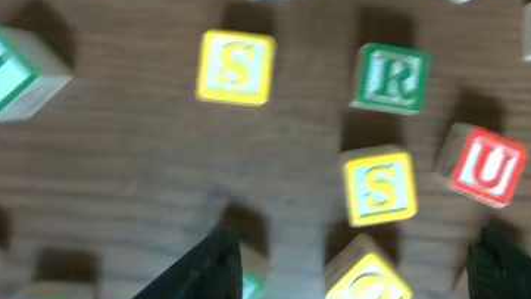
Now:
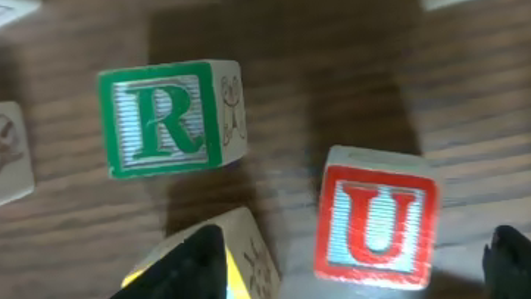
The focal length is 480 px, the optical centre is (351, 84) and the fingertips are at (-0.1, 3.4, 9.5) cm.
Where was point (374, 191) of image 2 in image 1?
[494, 147]
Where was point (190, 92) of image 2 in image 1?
[411, 66]
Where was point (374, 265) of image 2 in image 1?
[483, 188]
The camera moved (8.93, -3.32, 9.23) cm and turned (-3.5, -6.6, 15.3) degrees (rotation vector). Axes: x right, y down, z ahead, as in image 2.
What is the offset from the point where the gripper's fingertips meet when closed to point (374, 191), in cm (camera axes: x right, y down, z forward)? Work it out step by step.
Same point in image 1: (494, 147)
Lens distortion: small
With the camera's turn undone = (494, 147) rotated by (3.5, 6.6, -15.3) degrees = (564, 71)
Shift in x = 564 - 374 = 190 px
Pixels from centre = 564 - 351 = 213 px
Depth = (focal length · move right - pixels from centre · move ahead) / shift = (480 · 8.93 - 213 · 9.23) / 190 = (4286.4 - 1965.99) / 190 = 2320.41 / 190 = 12.2 cm
Right of the camera = (x - centre x) · depth / focal length = (374 - 351) · 12.2 / 480 = 0.6 cm
Down from the camera = (y - centre y) · depth / focal length = (191 - 84) · 12.2 / 480 = 2.7 cm
Offset = (right, down, depth) - fingertips = (0.6, 2.7, 12.2) - (-0.1, 3.4, 9.5) = (0.7, -0.7, 2.7) cm
Would closing now pinch that exact spot? no
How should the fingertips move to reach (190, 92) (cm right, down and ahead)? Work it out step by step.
Same point in image 1: (411, 66)
Lens distortion: small
With the camera's turn undone = (411, 66) rotated by (3.5, 6.6, -15.3) degrees = (457, 13)
Shift in x = 457 - 190 = 267 px
Pixels from centre = 457 - 351 = 106 px
Depth = (focal length · move right - pixels from centre · move ahead) / shift = (480 · 8.93 - 106 · 9.23) / 267 = (4286.4 - 978.38) / 267 = 3308.02 / 267 = 12.4 cm
Right of the camera = (x - centre x) · depth / focal length = (190 - 351) · 12.4 / 480 = -4.2 cm
Down from the camera = (y - centre y) · depth / focal length = (92 - 84) · 12.4 / 480 = 0.2 cm
Offset = (right, down, depth) - fingertips = (-4.2, 0.2, 12.4) - (-0.1, 3.4, 9.5) = (-4.1, -3.2, 2.9) cm
Would closing now pinch that exact spot? no
